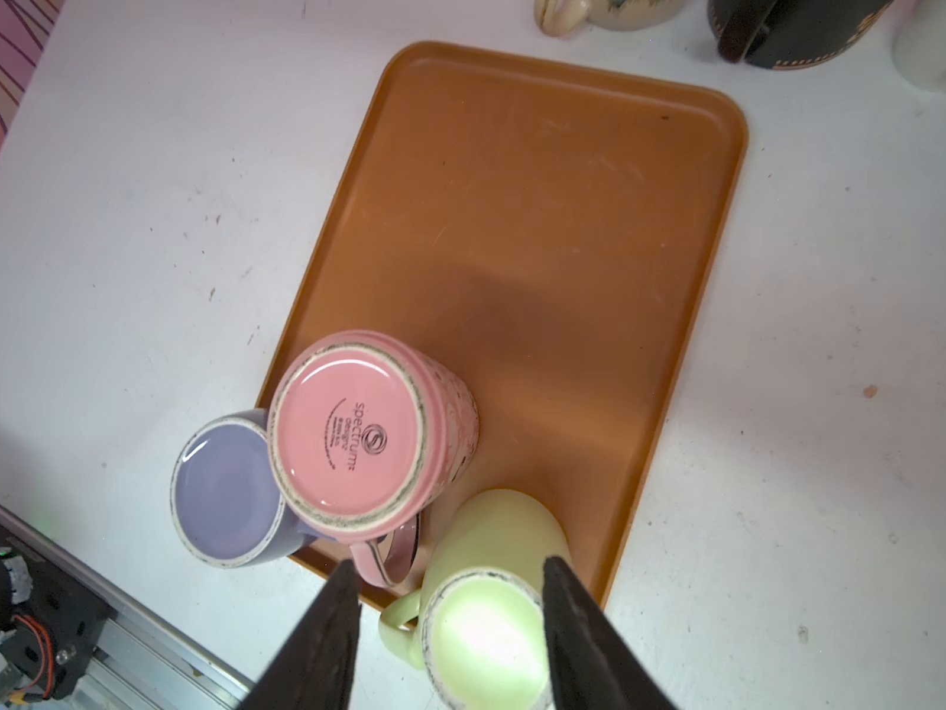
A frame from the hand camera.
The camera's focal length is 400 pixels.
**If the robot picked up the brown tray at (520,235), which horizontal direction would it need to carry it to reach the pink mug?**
left

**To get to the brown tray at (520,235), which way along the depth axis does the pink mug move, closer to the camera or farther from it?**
farther

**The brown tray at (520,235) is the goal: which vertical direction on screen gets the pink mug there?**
up

